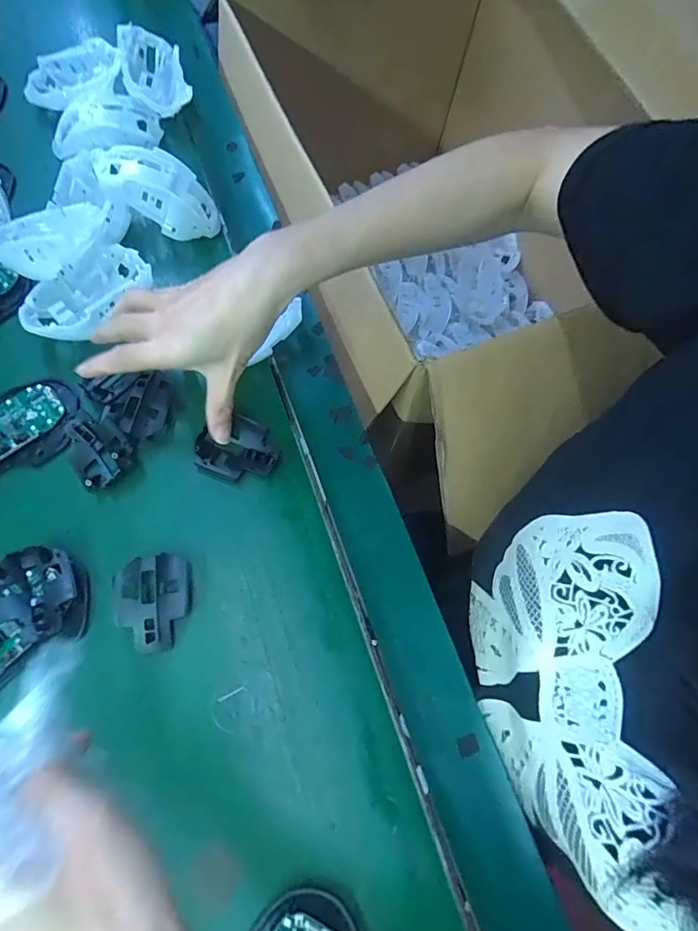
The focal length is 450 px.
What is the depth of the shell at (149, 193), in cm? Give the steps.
Endpoints: (98, 150), (214, 237)
Actual span ≈ 13.5 cm
Span in the image = √((214 - 98)² + (237 - 150)²) = 145 px
Depth = focal length × actual span / span in the image = 450 × 13.5 / 145 = 41.9 cm
